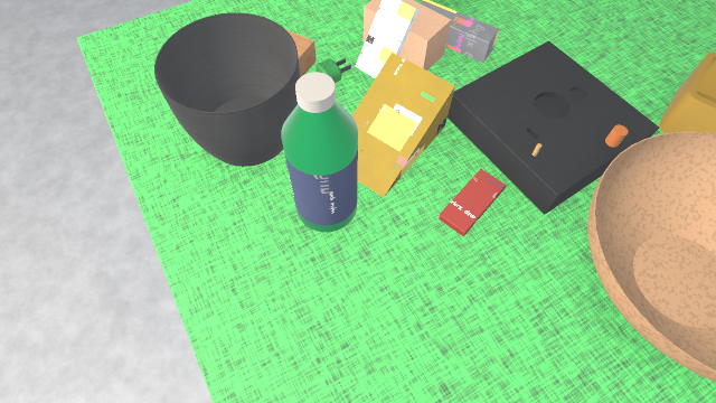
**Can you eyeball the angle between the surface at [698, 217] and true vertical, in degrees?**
59

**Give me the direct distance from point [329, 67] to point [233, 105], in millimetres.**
127

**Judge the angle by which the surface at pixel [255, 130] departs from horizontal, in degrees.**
86

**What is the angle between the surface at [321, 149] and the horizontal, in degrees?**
61

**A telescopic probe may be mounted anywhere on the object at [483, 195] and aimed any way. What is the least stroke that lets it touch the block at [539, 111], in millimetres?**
14

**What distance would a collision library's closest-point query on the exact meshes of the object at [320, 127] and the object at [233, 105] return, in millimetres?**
36

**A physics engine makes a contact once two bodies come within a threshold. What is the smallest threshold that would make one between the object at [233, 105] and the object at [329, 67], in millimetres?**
55

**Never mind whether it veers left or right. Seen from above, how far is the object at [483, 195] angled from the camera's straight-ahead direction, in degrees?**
41

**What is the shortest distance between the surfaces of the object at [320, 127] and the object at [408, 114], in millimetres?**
13

